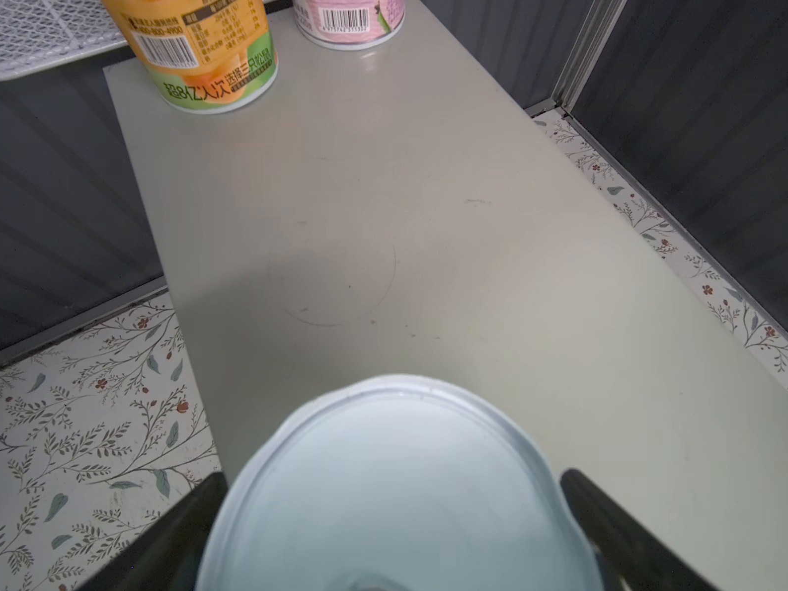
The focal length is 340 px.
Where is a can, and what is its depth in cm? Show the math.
Pixel: (338, 23)
Opposite edges: (297, 25), (401, 25)
Size in the image = 401 - 297 = 104 px
Actual size ~ 6.7 cm
Depth = focal length * actual size / size in the image = 340 * 6.7 / 104 = 21.9 cm
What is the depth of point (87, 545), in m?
0.409
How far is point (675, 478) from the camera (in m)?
0.125
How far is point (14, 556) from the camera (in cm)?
40.4
